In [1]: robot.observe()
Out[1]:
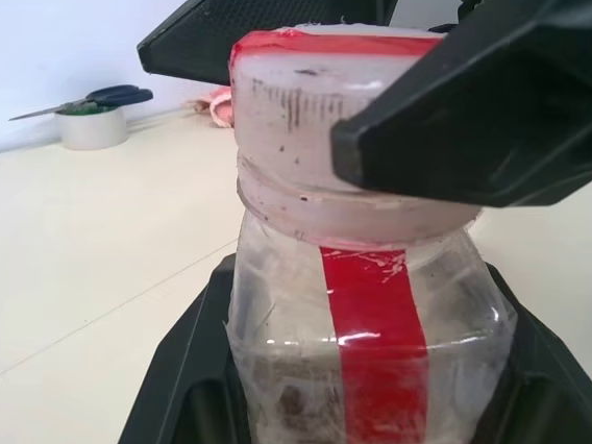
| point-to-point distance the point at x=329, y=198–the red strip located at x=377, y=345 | 2 cm |
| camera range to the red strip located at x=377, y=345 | 5 cm |
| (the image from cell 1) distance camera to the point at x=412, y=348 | 5 cm |
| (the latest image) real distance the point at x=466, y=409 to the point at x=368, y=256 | 3 cm |
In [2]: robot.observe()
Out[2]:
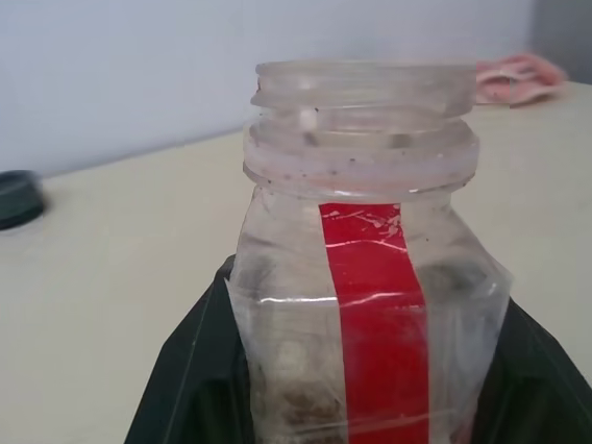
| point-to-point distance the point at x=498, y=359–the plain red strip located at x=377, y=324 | 2 cm |
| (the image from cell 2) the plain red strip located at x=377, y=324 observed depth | 6 cm |
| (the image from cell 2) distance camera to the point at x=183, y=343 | 7 cm |
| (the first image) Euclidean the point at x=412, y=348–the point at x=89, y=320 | 26 cm |
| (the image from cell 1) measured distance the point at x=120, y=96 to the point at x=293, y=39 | 60 cm |
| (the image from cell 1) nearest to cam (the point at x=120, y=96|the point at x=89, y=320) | the point at x=89, y=320 |
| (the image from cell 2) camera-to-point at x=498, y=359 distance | 6 cm |
